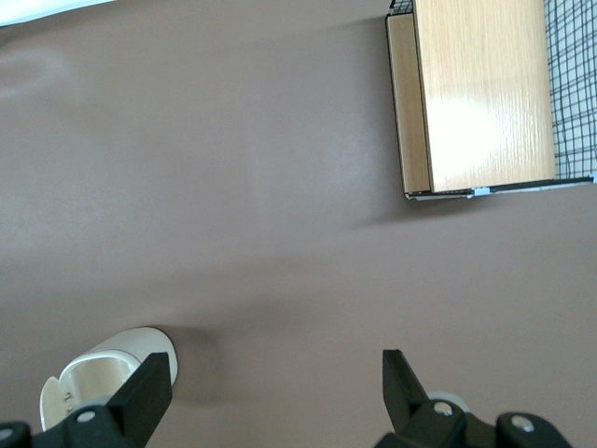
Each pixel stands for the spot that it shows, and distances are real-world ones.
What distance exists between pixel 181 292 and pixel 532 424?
2.019 feet

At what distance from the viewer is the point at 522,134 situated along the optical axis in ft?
1.485

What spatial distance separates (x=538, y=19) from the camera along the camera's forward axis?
44.5 cm

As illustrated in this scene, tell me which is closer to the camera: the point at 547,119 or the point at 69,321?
the point at 547,119

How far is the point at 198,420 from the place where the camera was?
650 mm

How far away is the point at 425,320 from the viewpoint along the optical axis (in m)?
0.626

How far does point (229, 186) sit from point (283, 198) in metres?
0.094

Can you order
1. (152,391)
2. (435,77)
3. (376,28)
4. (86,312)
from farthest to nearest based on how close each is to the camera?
(86,312)
(376,28)
(435,77)
(152,391)

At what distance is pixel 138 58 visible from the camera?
610mm

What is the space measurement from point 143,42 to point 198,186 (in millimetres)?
262

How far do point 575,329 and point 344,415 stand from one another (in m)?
0.431

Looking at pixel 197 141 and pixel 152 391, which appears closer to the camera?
pixel 152 391

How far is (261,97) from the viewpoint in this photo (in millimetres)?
609

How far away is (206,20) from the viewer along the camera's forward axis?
1.978ft

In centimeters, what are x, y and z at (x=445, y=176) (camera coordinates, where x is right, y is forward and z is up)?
(18.2, 45.7, 6.1)

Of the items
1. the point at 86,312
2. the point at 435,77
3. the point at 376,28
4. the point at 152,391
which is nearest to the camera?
the point at 152,391

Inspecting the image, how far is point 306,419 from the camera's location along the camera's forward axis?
64.4cm

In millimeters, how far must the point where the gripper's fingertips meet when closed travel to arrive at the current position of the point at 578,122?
454

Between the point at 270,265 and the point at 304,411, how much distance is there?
272 mm

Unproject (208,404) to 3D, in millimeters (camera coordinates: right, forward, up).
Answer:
(-171, 648, -326)

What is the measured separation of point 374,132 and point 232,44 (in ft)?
0.925

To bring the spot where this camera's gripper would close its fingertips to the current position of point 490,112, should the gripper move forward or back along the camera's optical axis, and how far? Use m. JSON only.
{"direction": "forward", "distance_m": 0.297}

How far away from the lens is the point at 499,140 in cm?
45.4

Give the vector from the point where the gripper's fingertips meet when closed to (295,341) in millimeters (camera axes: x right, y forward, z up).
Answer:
(-4, 481, -153)

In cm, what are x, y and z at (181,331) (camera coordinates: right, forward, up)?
(-21.7, 64.0, -19.1)

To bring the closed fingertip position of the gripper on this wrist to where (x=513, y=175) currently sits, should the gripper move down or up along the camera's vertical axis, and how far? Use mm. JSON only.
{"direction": "up", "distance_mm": 116}
